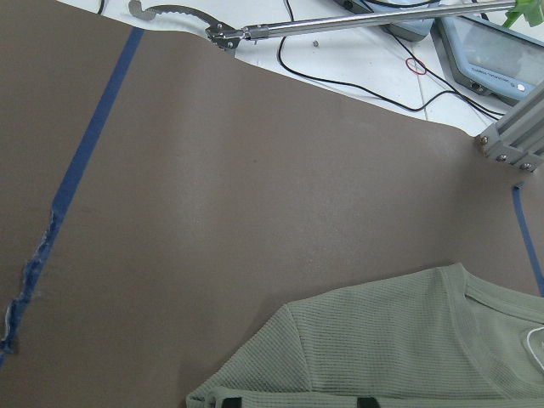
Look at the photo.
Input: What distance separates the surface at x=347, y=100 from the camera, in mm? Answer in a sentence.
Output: The surface at x=347, y=100 lies at roughly 401 millimetres from the camera.
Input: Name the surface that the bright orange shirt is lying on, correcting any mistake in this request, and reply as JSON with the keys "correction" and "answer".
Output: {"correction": "The shirt is greyish green, not bright orange.", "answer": "a brown surface"}
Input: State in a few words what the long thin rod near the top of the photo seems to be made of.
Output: Shiny metal
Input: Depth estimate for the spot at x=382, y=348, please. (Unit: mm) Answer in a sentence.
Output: The camera is separated from the spot at x=382, y=348 by 270 millimetres.
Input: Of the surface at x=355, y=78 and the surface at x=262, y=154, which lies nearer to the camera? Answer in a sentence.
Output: Looking at the surface at x=355, y=78 and the surface at x=262, y=154, what sits nearer the lens is the surface at x=262, y=154.
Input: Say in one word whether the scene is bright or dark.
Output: Bright
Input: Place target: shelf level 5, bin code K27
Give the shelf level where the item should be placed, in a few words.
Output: Shelf level 5
